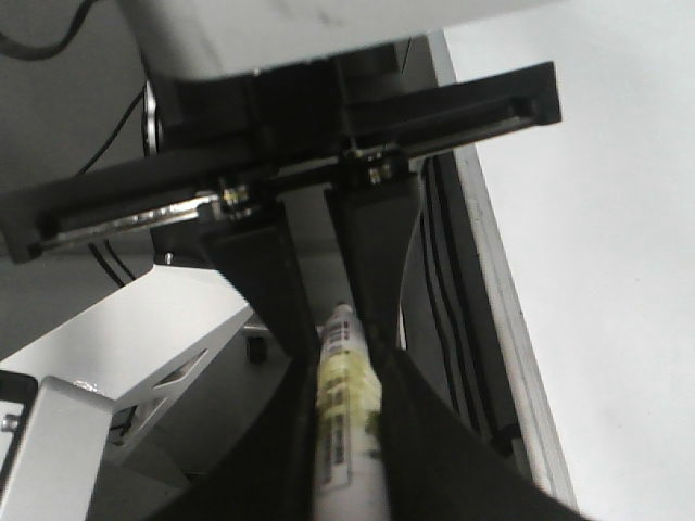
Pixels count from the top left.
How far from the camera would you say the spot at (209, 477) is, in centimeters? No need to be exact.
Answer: 7 centimeters.
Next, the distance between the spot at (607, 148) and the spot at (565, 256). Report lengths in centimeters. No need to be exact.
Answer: 10 centimeters.
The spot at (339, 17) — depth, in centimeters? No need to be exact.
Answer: 6 centimeters.
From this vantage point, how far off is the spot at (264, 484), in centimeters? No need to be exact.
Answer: 7 centimeters.
